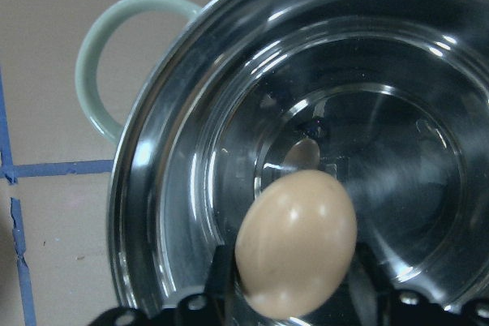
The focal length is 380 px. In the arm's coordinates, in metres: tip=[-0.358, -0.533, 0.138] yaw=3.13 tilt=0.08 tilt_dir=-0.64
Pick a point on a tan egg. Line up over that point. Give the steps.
Tan egg: pixel (295, 246)
Where the gripper would land: (290, 267)
Gap right in the picture ≈ 0.002 m
Gap up in the picture ≈ 0.015 m
Picture right, in the arm's axes = (cos(yaw), sin(yaw)) = (cos(3.13), sin(3.13)) = (-1.000, 0.012)
Picture up, in the arm's axes = (-sin(yaw), cos(yaw)) = (-0.012, -1.000)
Move = gap right × picture right + gap up × picture up = 0.002 × (-1.000, 0.012) + 0.015 × (-0.012, -1.000) = (-0.002, -0.015) m
New position = tip + move = (-0.358, -0.533) + (-0.002, -0.015) = (-0.360, -0.548) m
Length of the move = √((-0.002)² + (-0.015)²) = 0.015 m
Lined up before the move (within 0.02 m)? 0.015 < 0.02, so yes
